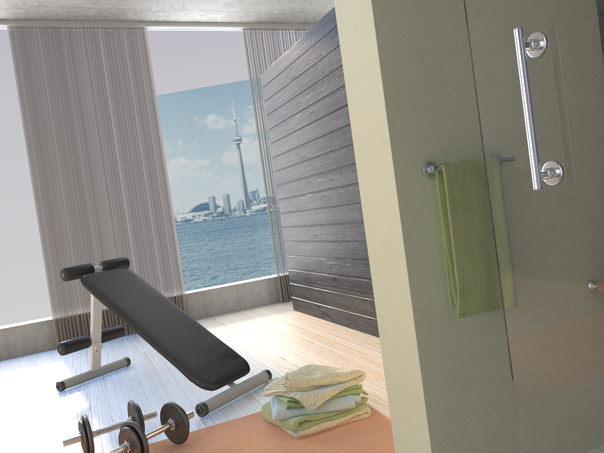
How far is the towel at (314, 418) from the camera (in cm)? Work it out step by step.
Opposite edges: (262, 416), (360, 409)
True size ≈ 42.5 cm
Apparent size = √((360 − 262)² + (416 − 409)²) = 98 px
Focal length ≈ 520 px
Depth = focal length × true size ÷ apparent size = 520 × 42.5 ÷ 98 = 225.5 cm
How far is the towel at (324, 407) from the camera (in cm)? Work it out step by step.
Opposite edges: (269, 401), (360, 401)
True size ≈ 39.6 cm
Apparent size = 360 − 269 = 91 px
Depth = focal length × true size ÷ apparent size = 520 × 39.6 ÷ 91 = 226.3 cm
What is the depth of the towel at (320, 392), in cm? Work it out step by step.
Opposite edges: (265, 387), (360, 384)
True size ≈ 41.8 cm
Apparent size = √((360 − 265)² + (387 − 384)²) = 95 px
Depth = focal length × true size ÷ apparent size = 520 × 41.8 ÷ 95 = 228.8 cm
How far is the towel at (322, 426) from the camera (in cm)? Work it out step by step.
Opposite edges: (289, 434), (370, 411)
True size ≈ 36.1 cm
Apparent size = √((370 − 289)² + (434 − 411)²) = 84 px
Depth = focal length × true size ÷ apparent size = 520 × 36.1 ÷ 84 = 223.5 cm
